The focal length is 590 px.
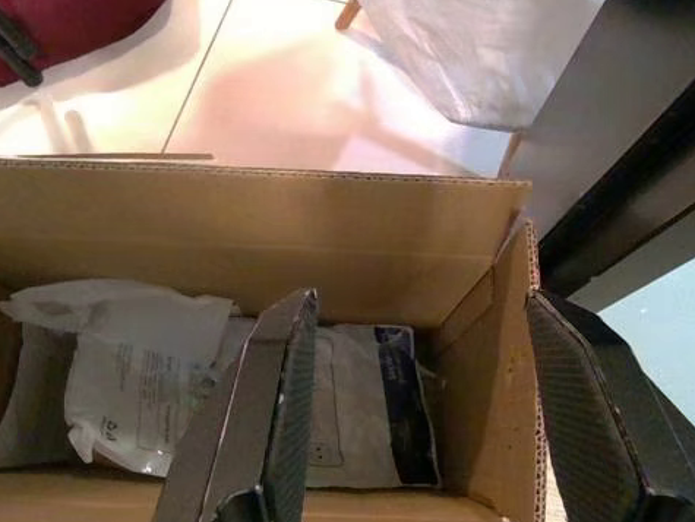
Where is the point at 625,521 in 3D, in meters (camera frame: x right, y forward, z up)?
(0.033, 0.070, -0.031)

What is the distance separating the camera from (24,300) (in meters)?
0.48

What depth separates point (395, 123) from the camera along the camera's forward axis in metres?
0.83

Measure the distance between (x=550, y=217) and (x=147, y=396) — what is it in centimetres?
38.0

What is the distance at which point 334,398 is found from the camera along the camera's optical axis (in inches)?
23.58

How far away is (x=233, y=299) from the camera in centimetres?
54.7

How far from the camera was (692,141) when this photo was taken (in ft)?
0.67

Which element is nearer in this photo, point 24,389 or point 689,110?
point 689,110

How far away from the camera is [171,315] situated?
1.763 feet

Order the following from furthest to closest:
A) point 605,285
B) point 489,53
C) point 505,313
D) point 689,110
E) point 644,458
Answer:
point 489,53, point 505,313, point 605,285, point 689,110, point 644,458

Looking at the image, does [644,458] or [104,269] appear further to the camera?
[104,269]

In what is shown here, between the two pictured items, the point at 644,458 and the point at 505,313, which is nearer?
the point at 644,458

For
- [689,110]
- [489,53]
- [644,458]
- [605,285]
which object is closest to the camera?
[644,458]

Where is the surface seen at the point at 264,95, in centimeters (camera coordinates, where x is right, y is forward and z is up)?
(-11.8, 84.3, 23.7)

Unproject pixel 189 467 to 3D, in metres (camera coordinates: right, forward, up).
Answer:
(-0.019, 0.074, -0.025)

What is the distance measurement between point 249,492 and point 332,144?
77.4 centimetres

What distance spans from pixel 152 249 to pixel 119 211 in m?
0.06

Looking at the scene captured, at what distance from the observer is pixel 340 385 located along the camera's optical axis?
23.92 inches

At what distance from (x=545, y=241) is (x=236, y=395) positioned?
0.29 meters

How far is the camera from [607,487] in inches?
2.95

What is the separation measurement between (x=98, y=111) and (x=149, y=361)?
0.44m

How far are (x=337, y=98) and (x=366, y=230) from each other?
0.49m

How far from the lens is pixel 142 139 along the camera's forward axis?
0.82 m
